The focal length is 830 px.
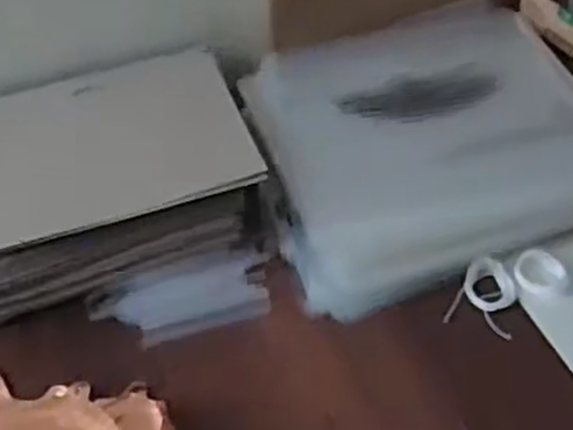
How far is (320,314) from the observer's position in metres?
0.508

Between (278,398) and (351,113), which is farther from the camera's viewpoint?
(351,113)

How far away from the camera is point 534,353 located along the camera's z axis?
47.0cm

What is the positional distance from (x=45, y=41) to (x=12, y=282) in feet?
0.711

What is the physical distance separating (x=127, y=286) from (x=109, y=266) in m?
0.017

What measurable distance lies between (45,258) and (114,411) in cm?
11.2

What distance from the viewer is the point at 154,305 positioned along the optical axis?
0.522 metres

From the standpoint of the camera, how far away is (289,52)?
64.3cm

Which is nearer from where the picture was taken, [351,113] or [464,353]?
[464,353]

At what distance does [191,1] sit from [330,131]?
17.9 centimetres

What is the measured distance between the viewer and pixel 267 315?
1.689 ft

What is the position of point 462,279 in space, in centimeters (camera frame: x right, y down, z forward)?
(10.9, 4.0, 51.2)

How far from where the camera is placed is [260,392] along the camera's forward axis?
47.3 centimetres

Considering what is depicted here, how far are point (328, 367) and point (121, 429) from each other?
11.9cm

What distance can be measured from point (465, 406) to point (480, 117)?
8.35 inches

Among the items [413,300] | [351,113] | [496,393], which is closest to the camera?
[496,393]

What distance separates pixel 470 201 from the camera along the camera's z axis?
1.746 ft

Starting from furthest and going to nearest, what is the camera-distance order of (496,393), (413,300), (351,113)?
(351,113), (413,300), (496,393)

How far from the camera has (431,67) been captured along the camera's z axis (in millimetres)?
611

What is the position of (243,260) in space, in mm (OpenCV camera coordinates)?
(-28, 30, 541)

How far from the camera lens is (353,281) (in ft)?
1.674

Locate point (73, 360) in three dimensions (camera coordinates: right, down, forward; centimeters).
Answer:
(-12.6, 8.6, 50.2)

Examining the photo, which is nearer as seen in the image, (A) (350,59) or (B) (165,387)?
(B) (165,387)
